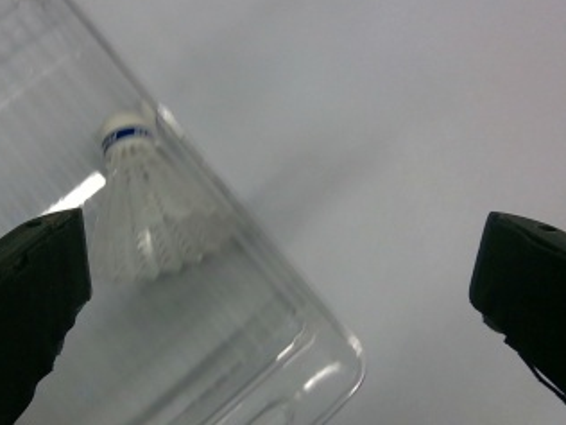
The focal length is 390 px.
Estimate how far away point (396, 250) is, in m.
0.21
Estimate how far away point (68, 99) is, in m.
0.21
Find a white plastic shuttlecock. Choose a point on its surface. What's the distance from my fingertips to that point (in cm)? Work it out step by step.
Where the fingertips would meet: at (278, 232), depth ~ 11.2 cm
White plastic shuttlecock: at (163, 223), depth ~ 20.6 cm
Ahead = object depth - fingertip depth = 20.6 - 11.2 = 9.4 cm
Right of the fingertips ~ -5.2 cm
Down from the fingertips ~ 0.1 cm
Total distance = sqrt(ahead**2 + right**2 + down**2) = sqrt(9.4**2 + (-5.2)**2 + 0.1**2) = 10.7 cm
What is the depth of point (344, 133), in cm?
21.7
